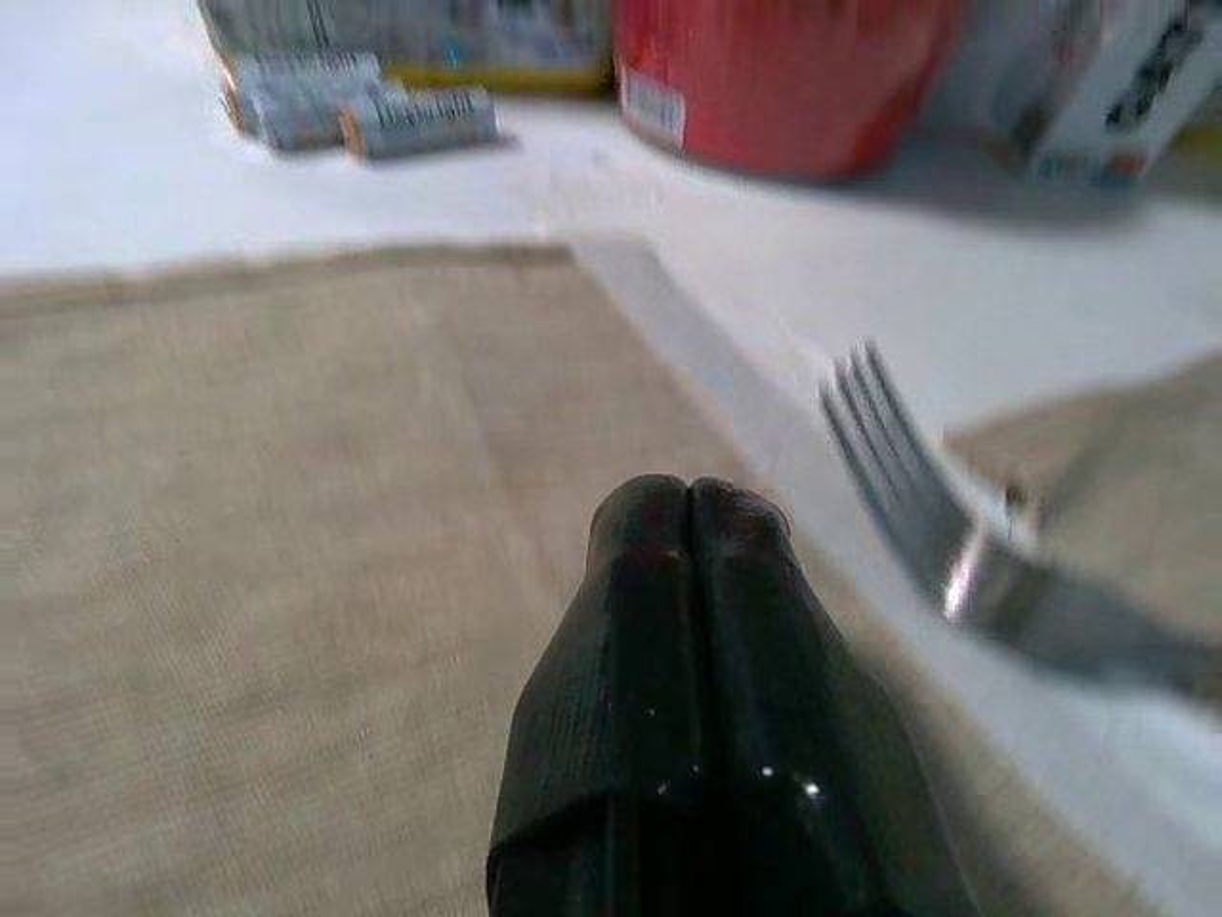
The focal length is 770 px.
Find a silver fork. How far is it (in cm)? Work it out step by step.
Pixel: (990, 587)
Opposite edges: (823, 408), (1140, 681)
Apparent size = √((1140 − 823)² + (681 − 408)²) = 418 px
Physical size ≈ 7.5 cm
Distance from the camera = focal length × physical size / apparent size = 770 × 7.5 / 418 = 13.8 cm
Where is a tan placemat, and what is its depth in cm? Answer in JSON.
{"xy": [302, 486], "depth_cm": 12.9}
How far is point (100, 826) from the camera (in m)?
0.087
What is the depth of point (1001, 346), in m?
0.195
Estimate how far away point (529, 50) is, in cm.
27.8
